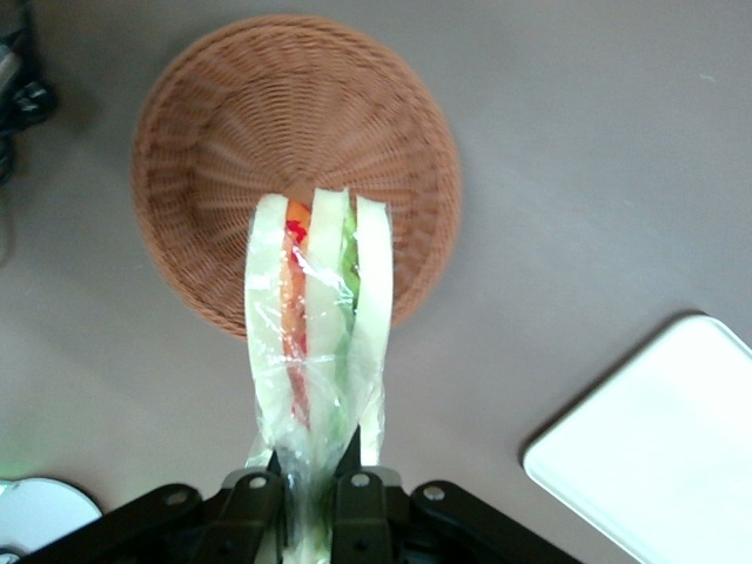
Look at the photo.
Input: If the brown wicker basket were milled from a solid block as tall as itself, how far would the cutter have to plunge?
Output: 43mm
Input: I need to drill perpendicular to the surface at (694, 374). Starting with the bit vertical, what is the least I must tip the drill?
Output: 1°
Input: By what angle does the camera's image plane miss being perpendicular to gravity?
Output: 18°
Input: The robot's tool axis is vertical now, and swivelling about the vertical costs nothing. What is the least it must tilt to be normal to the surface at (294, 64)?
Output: 58°
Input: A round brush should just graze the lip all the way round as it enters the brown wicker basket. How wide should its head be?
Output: 268mm
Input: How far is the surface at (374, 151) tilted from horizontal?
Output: 4°
